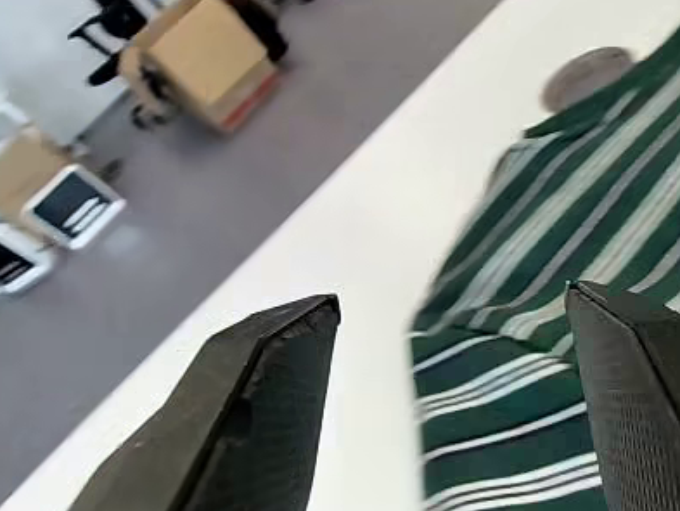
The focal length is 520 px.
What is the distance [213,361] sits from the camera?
0.073 meters

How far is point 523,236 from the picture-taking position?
0.908 feet

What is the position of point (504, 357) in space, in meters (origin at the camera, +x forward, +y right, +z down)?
(0.233, 0.076, 0.047)

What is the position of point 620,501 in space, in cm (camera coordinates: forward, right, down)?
(7.1, 4.1, 3.7)

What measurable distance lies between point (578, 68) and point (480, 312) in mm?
195

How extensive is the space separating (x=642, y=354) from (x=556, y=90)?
321 millimetres

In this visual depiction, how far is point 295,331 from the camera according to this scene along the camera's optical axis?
81 mm

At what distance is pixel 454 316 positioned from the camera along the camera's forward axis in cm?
27.1

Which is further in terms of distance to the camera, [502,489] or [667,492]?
[502,489]

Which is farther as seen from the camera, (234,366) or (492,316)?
(492,316)

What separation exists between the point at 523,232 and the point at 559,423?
0.377 ft

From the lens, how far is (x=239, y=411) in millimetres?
65

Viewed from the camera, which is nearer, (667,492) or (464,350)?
(667,492)

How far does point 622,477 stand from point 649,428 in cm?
1.4

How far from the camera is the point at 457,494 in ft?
0.676

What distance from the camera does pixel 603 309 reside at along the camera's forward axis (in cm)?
7.6

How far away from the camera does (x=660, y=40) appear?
31.0 centimetres

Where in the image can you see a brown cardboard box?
[201, 54]
